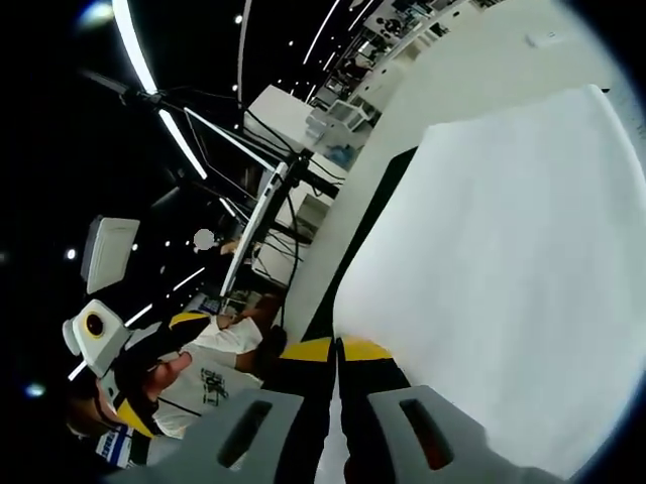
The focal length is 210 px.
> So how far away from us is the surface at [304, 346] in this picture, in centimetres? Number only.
9.9
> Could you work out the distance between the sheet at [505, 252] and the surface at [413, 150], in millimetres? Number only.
199
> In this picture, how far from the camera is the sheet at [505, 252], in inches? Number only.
3.3
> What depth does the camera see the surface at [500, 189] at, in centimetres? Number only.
10.1
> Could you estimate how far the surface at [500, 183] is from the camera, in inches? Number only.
4.0
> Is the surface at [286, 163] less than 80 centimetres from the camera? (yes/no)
yes
